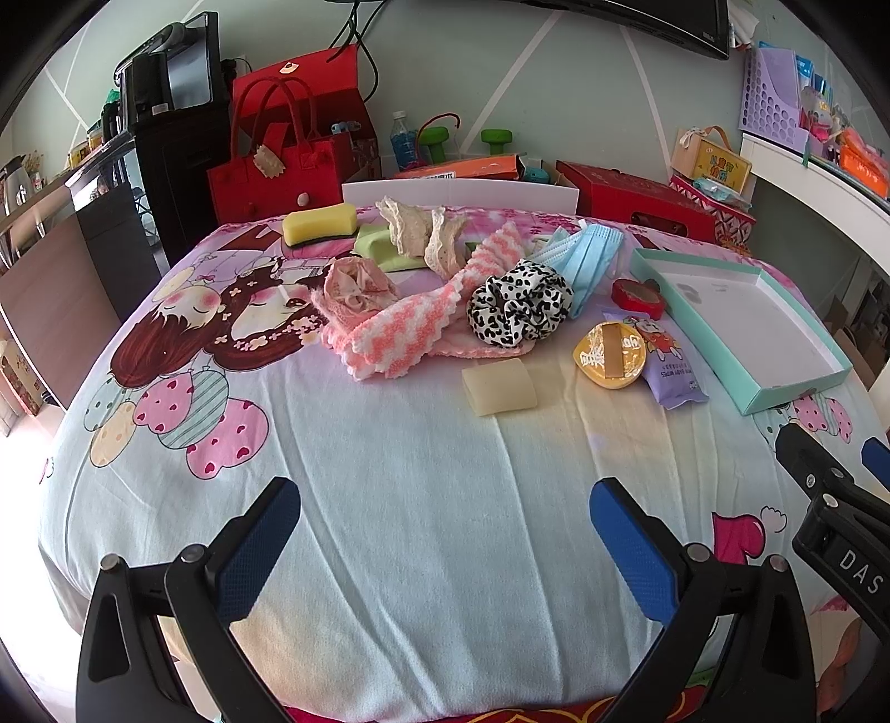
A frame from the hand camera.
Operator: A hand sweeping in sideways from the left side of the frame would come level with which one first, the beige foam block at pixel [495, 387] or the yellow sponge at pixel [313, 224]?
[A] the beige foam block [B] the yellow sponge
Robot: [B]
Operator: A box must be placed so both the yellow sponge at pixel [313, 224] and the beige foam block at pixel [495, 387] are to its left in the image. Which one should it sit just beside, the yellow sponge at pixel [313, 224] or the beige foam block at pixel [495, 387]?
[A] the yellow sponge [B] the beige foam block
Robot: [B]
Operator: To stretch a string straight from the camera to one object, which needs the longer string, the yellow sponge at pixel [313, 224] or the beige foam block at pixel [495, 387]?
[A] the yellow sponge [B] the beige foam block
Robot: [A]
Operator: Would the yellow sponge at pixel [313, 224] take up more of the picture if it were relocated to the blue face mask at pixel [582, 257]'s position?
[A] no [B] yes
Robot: [B]
